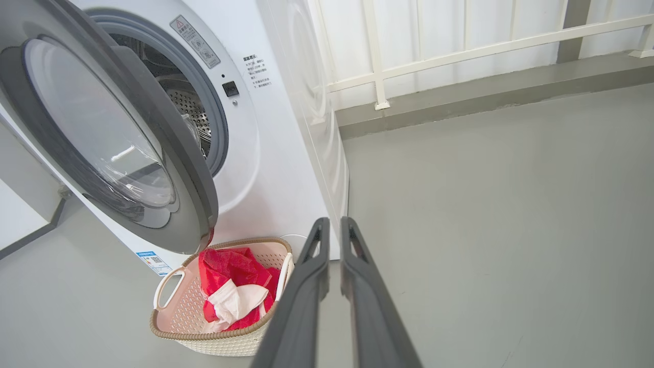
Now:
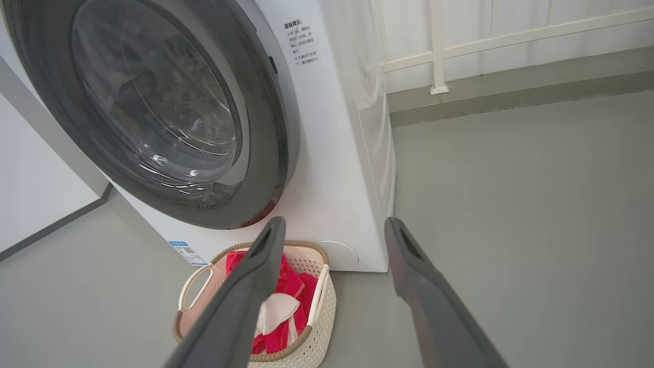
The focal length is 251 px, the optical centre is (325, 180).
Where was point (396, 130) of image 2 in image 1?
[346, 141]
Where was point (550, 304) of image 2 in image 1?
[469, 268]
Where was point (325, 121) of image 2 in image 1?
[280, 131]
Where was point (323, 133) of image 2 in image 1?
[278, 140]
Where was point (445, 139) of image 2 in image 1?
[390, 147]
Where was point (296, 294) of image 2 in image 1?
[265, 284]
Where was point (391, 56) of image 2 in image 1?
[340, 76]
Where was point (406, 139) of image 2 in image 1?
[358, 148]
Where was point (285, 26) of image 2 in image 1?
[244, 59]
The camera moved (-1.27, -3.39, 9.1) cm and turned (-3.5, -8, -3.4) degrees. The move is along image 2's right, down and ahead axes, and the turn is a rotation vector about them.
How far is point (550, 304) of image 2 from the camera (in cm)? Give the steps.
In image 1: (469, 268)
Lens distortion: too large to triangulate
Depth ≈ 41.6 cm
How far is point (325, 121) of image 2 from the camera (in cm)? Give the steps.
In image 1: (280, 131)
Lens distortion: small
Without the rotation = (280, 131) rotated by (3.5, 8, 3.4) degrees = (319, 114)
Disparity in y = 114 - 121 = -7 px, too small to triangulate
Depth ≈ 34.7 cm
